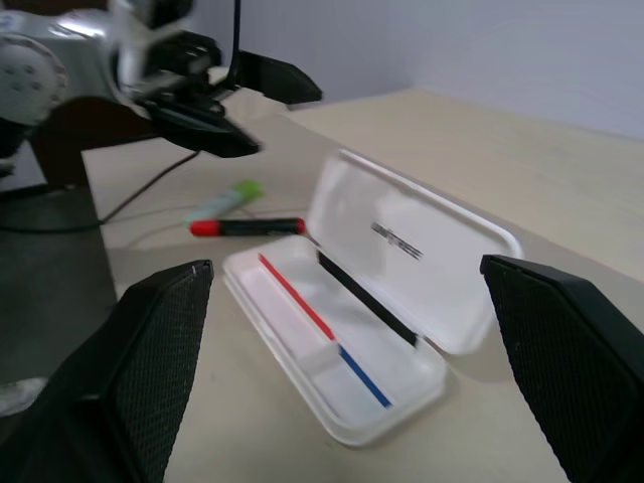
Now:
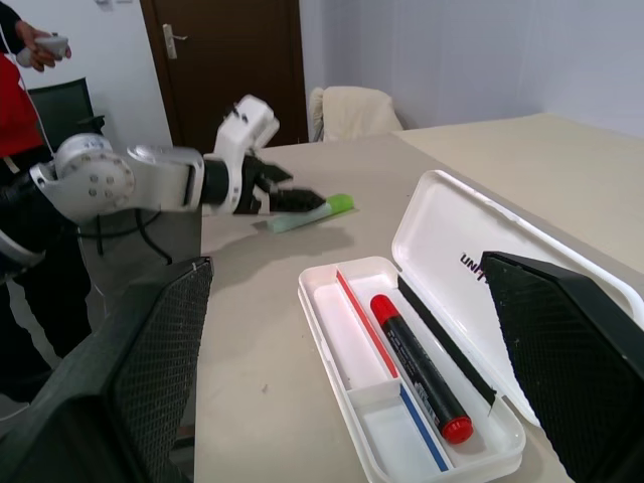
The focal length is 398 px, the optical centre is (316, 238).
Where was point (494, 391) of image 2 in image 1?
[415, 334]
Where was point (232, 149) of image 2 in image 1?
moved
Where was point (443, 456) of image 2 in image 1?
[386, 395]
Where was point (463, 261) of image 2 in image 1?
[374, 228]
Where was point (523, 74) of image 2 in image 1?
[393, 54]
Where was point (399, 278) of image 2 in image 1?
[319, 253]
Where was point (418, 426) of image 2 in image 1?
[360, 376]
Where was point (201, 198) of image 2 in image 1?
moved
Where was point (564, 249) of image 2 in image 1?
[456, 208]
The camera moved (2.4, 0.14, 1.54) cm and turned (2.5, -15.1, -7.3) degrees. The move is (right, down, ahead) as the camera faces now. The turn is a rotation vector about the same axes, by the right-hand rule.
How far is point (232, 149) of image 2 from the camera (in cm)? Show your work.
Same point in image 1: it moved, so can't triangulate
Depth by eye ≈ 38.4 cm
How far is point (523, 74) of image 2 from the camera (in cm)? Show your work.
Same point in image 1: (393, 54)
Lens distortion: small
Corrected for the turn = (393, 54) rotated by (-2.5, 15.1, 7.3) degrees = (532, 77)
Disparity in x = 532 - 523 = 9 px, too small to triangulate
Depth by eye ≈ 96.6 cm
